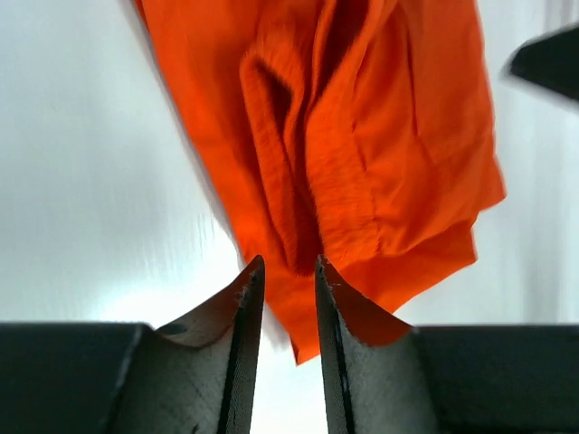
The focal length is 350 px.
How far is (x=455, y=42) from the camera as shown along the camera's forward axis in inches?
11.08

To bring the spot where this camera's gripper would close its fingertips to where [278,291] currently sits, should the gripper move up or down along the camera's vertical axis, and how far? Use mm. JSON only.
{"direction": "down", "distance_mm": 34}

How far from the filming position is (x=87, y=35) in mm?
187

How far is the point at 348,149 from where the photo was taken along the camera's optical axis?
0.24 metres

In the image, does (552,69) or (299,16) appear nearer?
(552,69)

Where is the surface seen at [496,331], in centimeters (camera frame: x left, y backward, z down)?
(-2.0, -3.4, 1.1)

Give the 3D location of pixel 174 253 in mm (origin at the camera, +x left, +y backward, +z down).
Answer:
(73, -217, 22)

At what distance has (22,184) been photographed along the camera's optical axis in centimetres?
17.7

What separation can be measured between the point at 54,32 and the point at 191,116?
7.7 cm

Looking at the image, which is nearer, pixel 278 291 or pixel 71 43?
pixel 71 43

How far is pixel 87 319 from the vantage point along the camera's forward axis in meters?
0.19

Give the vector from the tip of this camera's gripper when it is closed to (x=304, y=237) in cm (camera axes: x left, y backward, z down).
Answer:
(-1.0, -9.4, -0.4)

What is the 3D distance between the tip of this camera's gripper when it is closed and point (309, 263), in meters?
0.10

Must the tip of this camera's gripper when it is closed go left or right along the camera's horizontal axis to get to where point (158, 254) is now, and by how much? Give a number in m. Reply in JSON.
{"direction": "left", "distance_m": 0.079}

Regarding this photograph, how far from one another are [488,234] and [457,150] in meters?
0.15

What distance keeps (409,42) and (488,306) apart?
305 millimetres

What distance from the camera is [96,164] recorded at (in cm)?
19.3

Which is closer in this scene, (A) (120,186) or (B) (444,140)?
(A) (120,186)

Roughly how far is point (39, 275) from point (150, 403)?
0.18m

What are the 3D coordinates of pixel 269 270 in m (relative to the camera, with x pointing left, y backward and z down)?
(0.016, -0.242, 0.036)

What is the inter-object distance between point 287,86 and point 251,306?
0.481ft

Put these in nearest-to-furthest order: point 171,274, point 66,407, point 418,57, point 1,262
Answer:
1. point 66,407
2. point 1,262
3. point 171,274
4. point 418,57

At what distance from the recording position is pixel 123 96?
0.649ft

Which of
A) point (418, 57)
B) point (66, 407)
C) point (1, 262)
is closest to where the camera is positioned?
point (66, 407)

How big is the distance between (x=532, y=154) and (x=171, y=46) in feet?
1.40

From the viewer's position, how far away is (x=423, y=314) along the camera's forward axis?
13.62 inches

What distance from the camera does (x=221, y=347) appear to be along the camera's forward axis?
68 mm
